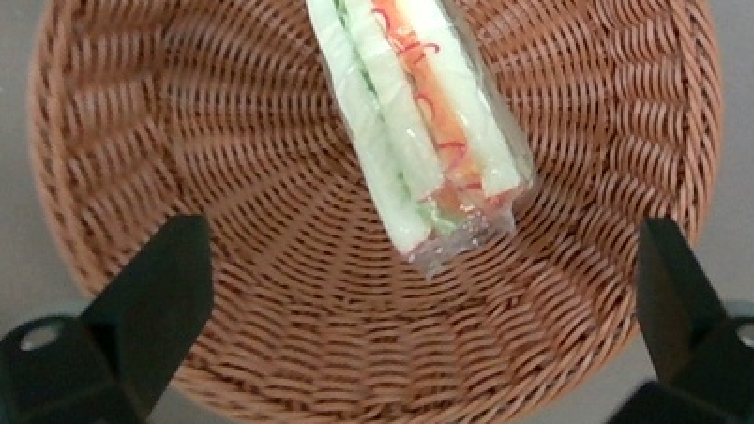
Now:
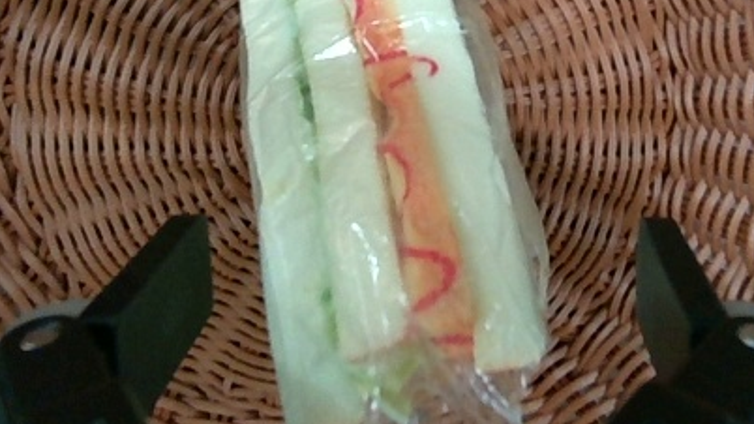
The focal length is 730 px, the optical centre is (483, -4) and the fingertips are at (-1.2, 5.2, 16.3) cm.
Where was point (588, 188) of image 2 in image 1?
[562, 120]
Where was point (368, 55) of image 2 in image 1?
[398, 48]
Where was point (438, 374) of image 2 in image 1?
[467, 203]
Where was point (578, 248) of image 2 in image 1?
[565, 163]
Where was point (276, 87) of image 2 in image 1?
[349, 77]
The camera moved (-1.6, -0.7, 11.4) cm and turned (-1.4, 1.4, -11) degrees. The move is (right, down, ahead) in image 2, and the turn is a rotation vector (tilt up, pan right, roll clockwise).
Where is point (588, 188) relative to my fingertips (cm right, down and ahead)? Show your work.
Same point in image 1: (562, 120)
Lens distortion: small
Without the rotation = (562, 120) rotated by (1.4, -1.4, 11) degrees = (521, 113)
Disparity in y = 113 - 188 = -75 px
Pixels from centre = 113 - (-4) = 117 px
Depth = (focal length * move down - pixels from centre * move ahead) / disparity = (730 * (-0.7) - 117 * 11.4) / (-75) = (-511 - 1333.8) / (-75) = -1844.8 / (-75) = 24.6 cm
Right of the camera = (x - centre x) * depth / focal length = (588 - 483) * 24.6 / 730 = 3.5 cm
Down from the camera = (y - centre y) * depth / focal length = (188 - (-4)) * 24.6 / 730 = 6.5 cm
Offset = (right, down, depth) - fingertips = (3.5, 6.5, 24.6) - (-1.2, 5.2, 16.3) = (4.7, 1.3, 8.3) cm
Would the fingertips close on that exact spot? no
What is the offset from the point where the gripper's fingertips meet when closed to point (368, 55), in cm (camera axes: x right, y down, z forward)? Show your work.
Same point in image 1: (398, 48)
Lens distortion: small
Without the rotation = (398, 48) rotated by (1.4, -1.4, 11) degrees = (373, 11)
Disparity in y = 11 - 55 = -44 px
Pixels from centre = 11 - (-4) = 15 px
Depth = (focal length * move down - pixels from centre * move ahead) / disparity = (730 * (-0.7) - 15 * 11.4) / (-44) = (-511 - 171) / (-44) = -682 / (-44) = 15.5 cm
Right of the camera = (x - centre x) * depth / focal length = (368 - 483) * 15.5 / 730 = -2.4 cm
Down from the camera = (y - centre y) * depth / focal length = (55 - (-4)) * 15.5 / 730 = 1.3 cm
Offset = (right, down, depth) - fingertips = (-2.4, 1.3, 15.5) - (-1.2, 5.2, 16.3) = (-1.2, -3.9, -0.8) cm
Would the fingertips close on that exact spot? no
